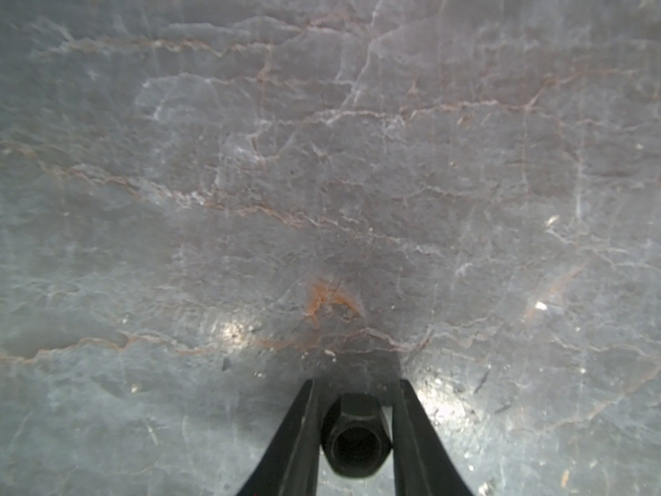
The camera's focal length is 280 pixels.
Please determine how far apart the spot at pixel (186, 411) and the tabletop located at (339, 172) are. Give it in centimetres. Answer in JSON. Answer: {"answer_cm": 9.4}
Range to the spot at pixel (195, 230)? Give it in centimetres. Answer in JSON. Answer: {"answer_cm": 9.3}
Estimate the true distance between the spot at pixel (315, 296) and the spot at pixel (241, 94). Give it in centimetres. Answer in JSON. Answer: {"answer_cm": 6.4}
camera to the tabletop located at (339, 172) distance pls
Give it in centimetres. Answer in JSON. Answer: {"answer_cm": 8.8}
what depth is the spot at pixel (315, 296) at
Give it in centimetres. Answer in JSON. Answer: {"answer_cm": 9.4}
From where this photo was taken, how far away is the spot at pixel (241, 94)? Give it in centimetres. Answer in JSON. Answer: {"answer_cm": 8.6}
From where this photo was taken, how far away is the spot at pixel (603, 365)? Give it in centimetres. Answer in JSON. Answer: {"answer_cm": 9.3}
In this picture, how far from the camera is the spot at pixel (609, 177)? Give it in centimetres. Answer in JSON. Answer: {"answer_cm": 8.4}
